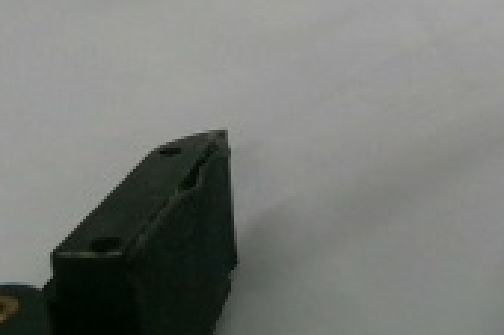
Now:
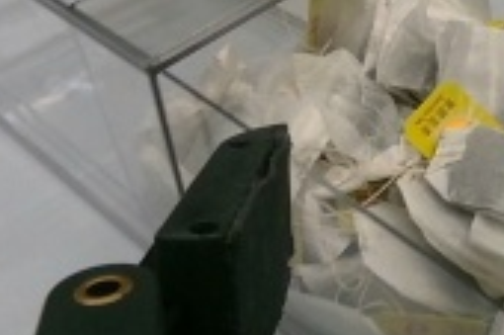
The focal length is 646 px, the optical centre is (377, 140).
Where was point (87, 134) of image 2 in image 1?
out of view
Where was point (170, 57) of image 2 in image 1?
out of view
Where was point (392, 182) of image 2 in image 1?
out of view
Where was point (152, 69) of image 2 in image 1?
out of view
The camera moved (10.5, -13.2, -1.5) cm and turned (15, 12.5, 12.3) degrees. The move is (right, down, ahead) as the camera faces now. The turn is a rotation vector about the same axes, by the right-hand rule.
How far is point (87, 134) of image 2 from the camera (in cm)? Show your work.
Same point in image 1: out of view, so can't triangulate
Depth ≈ 22.2 cm
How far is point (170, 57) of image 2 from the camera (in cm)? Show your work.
Same point in image 1: out of view, so can't triangulate
Depth ≈ 16.3 cm
